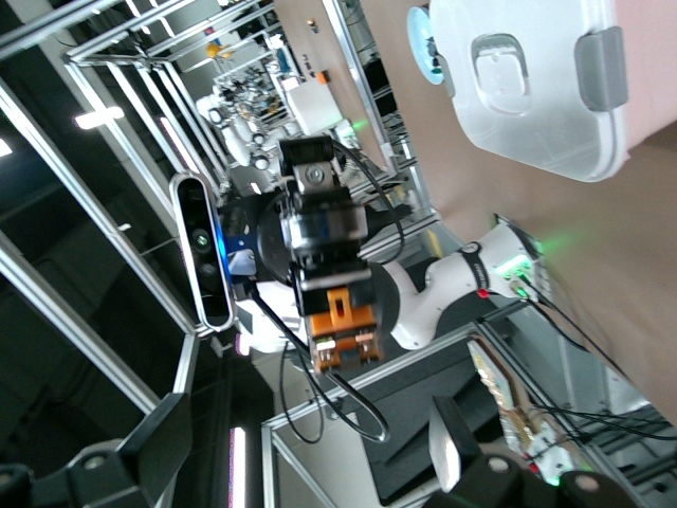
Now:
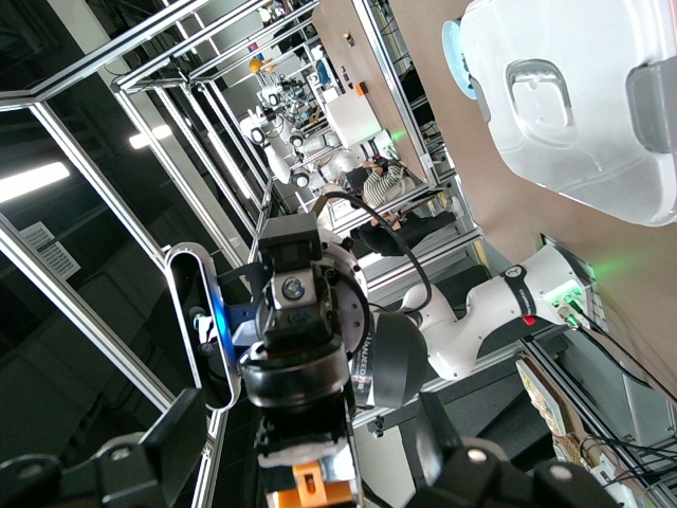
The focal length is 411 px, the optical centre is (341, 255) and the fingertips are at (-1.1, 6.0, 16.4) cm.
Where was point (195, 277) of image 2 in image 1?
[199, 202]
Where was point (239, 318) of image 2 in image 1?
[235, 247]
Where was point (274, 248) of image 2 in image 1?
[294, 147]
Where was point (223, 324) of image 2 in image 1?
[223, 248]
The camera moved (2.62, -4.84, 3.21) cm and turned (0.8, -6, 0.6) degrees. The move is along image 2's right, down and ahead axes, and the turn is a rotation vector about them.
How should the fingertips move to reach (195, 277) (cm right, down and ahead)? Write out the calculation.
In image 1: (199, 202)
Lens distortion: small
With the camera's turn undone = (199, 202) rotated by (-0.8, 6, -0.6) degrees = (245, 211)
Parallax in y = 211 - 277 = -66 px
Pixels from centre = 211 - 255 = -44 px
Depth = (focal length * move down - pixels from centre * move ahead) / parallax = (411 * (-4.84) - (-44) * 3.21) / (-66) = (-1989.24 - (-141.24)) / (-66) = -1848 / (-66) = 28.0 cm
Right of the camera = (x - centre x) * depth / focal length = (195 - 341) * 28.0 / 411 = -9.9 cm
Down from the camera = (y - centre y) * depth / focal length = (277 - 255) * 28.0 / 411 = 1.5 cm
Offset = (right, down, depth) - fingertips = (-9.9, 1.5, 28.0) - (-1.1, 6.0, 16.4) = (-8.8, -4.5, 11.6) cm
Is that point where the fingertips would close? no
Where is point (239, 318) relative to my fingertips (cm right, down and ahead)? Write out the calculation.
In image 1: (235, 247)
Lens distortion: small
With the camera's turn undone = (235, 247) rotated by (-0.8, 6, -0.6) degrees = (280, 254)
Parallax in y = 254 - 318 = -64 px
Pixels from centre = 254 - 255 = -1 px
Depth = (focal length * move down - pixels from centre * move ahead) / parallax = (411 * (-4.84) - (-1) * 3.21) / (-64) = (-1989.24 - (-3.21)) / (-64) = -1986.03 / (-64) = 31.0 cm
Right of the camera = (x - centre x) * depth / focal length = (239 - 341) * 31.0 / 411 = -7.7 cm
Down from the camera = (y - centre y) * depth / focal length = (318 - 255) * 31.0 / 411 = 4.8 cm
Offset = (right, down, depth) - fingertips = (-7.7, 4.8, 31.0) - (-1.1, 6.0, 16.4) = (-6.6, -1.2, 14.6) cm
Is that point where the fingertips would close? no
